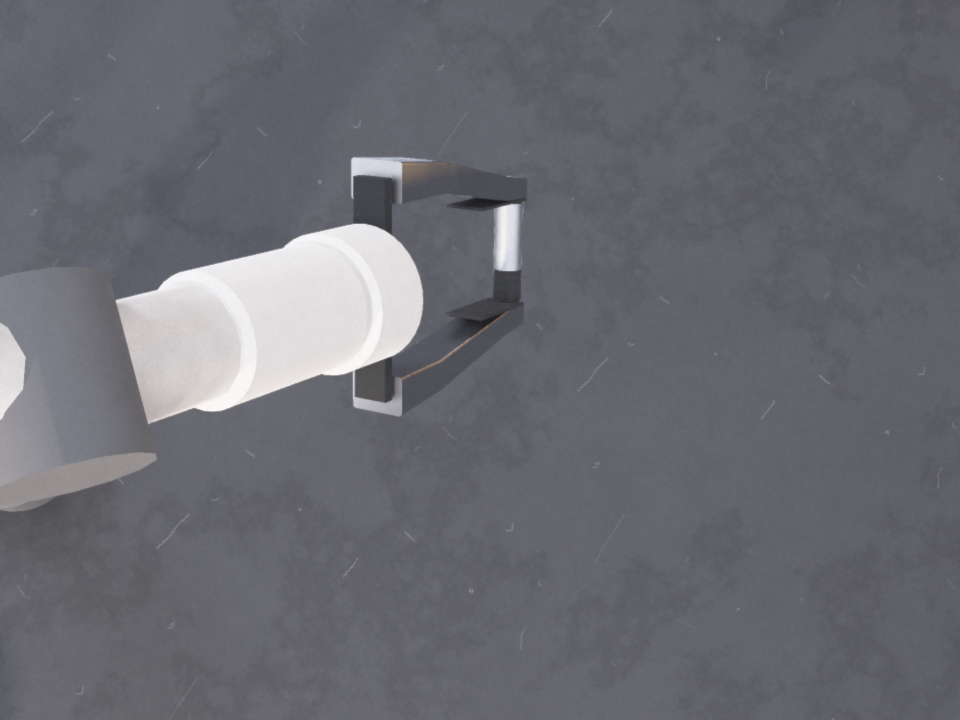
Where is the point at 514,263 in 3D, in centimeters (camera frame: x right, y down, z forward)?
(1.7, -4.8, 68.6)

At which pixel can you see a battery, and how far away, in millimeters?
(508, 253), 684 millimeters

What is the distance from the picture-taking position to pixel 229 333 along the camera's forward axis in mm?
485

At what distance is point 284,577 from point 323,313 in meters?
0.315

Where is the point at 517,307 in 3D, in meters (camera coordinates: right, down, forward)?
(0.019, -0.026, 0.688)

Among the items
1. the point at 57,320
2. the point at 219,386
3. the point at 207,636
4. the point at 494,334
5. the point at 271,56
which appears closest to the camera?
the point at 57,320

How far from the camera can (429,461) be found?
2.655ft

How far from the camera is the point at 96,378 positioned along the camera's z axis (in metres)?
0.423

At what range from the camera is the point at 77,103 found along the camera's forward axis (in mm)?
845

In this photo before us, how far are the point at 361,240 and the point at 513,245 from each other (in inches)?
5.54

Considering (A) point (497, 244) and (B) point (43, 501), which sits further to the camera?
(B) point (43, 501)

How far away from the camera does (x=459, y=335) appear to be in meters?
0.655

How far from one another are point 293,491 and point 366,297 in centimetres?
28.4

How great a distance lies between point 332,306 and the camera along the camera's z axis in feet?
1.730

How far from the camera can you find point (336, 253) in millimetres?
548

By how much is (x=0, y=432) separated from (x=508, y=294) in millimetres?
323

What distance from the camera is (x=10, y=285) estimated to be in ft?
1.375

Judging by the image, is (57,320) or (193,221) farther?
(193,221)
